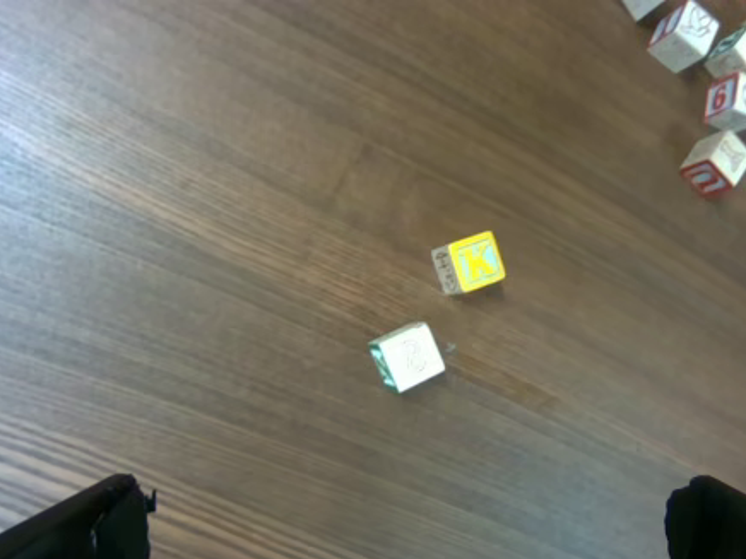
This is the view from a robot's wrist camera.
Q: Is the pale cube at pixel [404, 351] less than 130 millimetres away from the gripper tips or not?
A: No
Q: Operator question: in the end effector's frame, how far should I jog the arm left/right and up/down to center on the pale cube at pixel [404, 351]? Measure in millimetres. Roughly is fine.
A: 7 left, 84 down
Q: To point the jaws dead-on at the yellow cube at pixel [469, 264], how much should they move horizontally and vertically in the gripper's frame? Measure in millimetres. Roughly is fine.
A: 30 right, 46 down
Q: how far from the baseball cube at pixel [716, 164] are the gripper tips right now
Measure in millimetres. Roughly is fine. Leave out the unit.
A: 377
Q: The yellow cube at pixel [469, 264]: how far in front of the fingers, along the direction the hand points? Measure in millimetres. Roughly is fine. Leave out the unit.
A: 230
